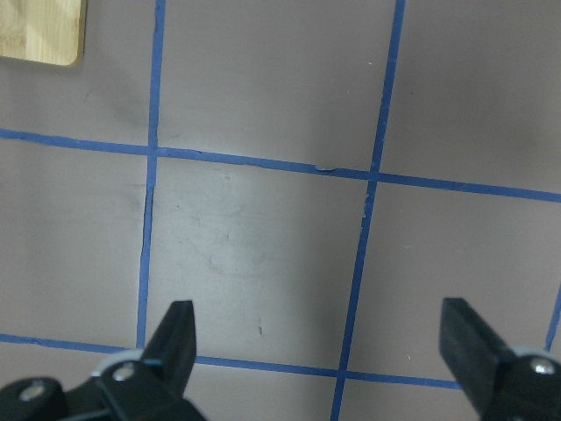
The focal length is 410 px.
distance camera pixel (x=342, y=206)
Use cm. About 44.9 centimeters from the camera.
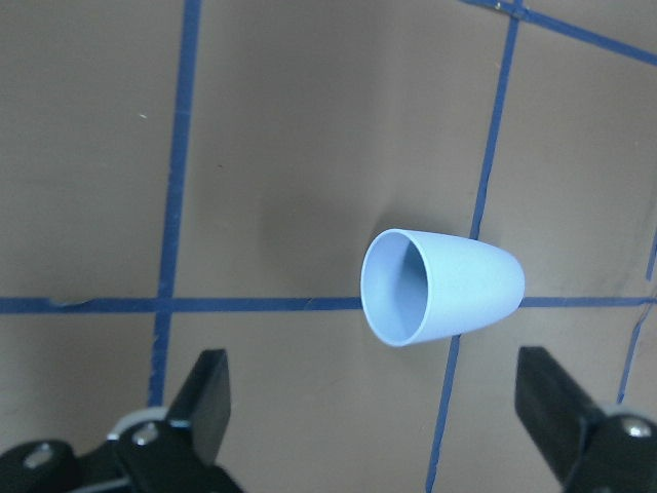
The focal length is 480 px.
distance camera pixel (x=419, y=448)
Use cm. About 41.9 centimeters from the camera.
